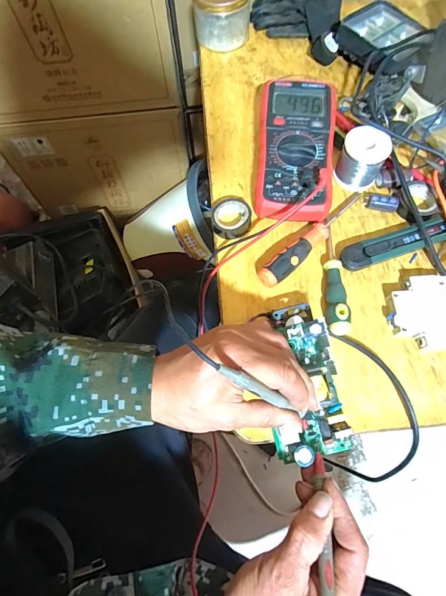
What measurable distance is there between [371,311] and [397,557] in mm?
695

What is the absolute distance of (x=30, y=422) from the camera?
0.863ft

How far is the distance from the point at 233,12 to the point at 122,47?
18.7 cm

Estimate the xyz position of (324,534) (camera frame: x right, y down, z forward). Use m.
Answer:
(0.075, 0.175, 0.252)

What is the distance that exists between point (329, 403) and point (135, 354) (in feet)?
0.584

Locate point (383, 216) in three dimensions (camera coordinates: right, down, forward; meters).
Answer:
(0.196, -0.099, 0.415)

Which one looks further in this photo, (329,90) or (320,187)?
(329,90)

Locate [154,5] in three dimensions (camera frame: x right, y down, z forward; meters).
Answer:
(-0.101, -0.431, 0.512)

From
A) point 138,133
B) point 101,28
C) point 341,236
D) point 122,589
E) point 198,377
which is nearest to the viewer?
point 198,377

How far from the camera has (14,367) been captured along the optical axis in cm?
26.5

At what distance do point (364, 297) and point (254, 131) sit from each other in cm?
26.9

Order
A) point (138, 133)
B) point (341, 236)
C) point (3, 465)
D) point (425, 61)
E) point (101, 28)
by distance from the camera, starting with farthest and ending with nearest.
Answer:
point (138, 133) → point (101, 28) → point (425, 61) → point (341, 236) → point (3, 465)

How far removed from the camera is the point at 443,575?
727 millimetres

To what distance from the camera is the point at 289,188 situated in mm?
389

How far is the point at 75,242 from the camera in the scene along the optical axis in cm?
77.1

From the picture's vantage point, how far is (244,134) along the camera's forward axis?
0.469 m

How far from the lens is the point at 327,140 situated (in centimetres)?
40.3

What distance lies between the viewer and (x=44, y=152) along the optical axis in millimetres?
725

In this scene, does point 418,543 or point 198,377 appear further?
point 418,543

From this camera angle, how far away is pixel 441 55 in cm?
42.7

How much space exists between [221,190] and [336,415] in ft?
0.965

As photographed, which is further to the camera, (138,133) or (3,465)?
(138,133)
